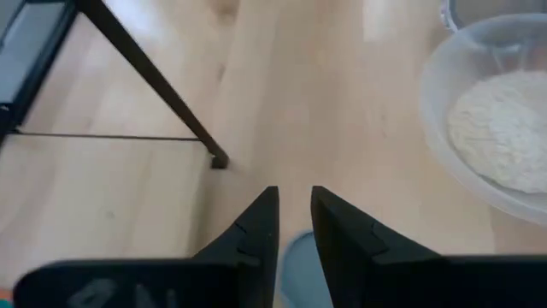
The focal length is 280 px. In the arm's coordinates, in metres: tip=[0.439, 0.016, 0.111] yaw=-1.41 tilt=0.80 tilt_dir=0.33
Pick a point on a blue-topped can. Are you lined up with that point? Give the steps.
Blue-topped can: at (300, 267)
Where the gripper would land, going straight down: (312, 239)
Gap right in the image ~ -0.010 m
Gap up in the image ~ -0.020 m
Image right, in the arm's axes = (cos(yaw), sin(yaw)) = (cos(-1.41), sin(-1.41)) = (0.160, -0.987)
Image up, in the arm's axes = (-sin(yaw), cos(yaw)) = (0.987, 0.160)
Move = gap right * image right + gap up * image up = -0.010 * (0.160, -0.987) + (-0.020) * (0.987, 0.160) = (-0.021, 0.007) m
Goal = tip + move = (0.439, 0.016) + (-0.021, 0.007) = (0.418, 0.023) m
Length of the move = sqrt((-0.021)**2 + 0.007**2) = 0.022 m
Lined up (within 0.02 m)? 0.022 >= 0.02, so no
